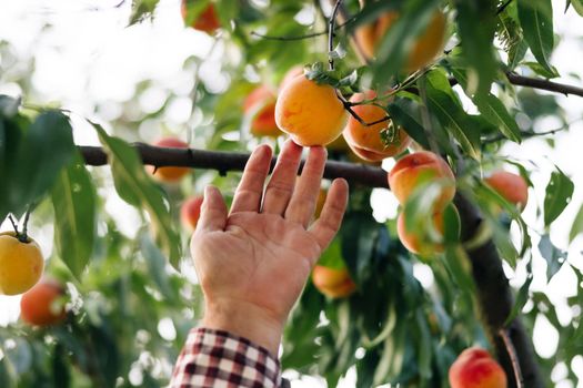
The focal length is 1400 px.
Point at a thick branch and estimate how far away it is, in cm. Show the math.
Pixel: (234, 163)
Edges: (79, 150), (385, 176)
Apparent size = √((385 − 79)² + (176 − 150)²) = 307 px
Real size ≈ 32.2 cm
Depth = focal length × real size ÷ apparent size = 1400 × 32.2 ÷ 307 = 146.8 cm
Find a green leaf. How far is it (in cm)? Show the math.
Pixel: (140, 191)
Edges: (93, 123), (178, 268)
Apparent size = √((178 − 93)² + (268 − 123)²) = 168 px
Real size ≈ 13.4 cm
Depth = focal length × real size ÷ apparent size = 1400 × 13.4 ÷ 168 = 111.7 cm
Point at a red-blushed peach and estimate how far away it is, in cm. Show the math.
Pixel: (310, 112)
Edges: (281, 91), (339, 134)
Apparent size = √((339 − 281)² + (134 − 91)²) = 72 px
Real size ≈ 6.8 cm
Depth = focal length × real size ÷ apparent size = 1400 × 6.8 ÷ 72 = 132.2 cm
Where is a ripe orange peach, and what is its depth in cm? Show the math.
Pixel: (420, 43)
Edges: (355, 36), (444, 42)
Apparent size = √((444 − 355)² + (42 − 36)²) = 89 px
Real size ≈ 7.0 cm
Depth = focal length × real size ÷ apparent size = 1400 × 7.0 ÷ 89 = 110.1 cm
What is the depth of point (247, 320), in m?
1.29
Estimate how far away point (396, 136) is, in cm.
133.5
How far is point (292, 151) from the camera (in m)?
1.40
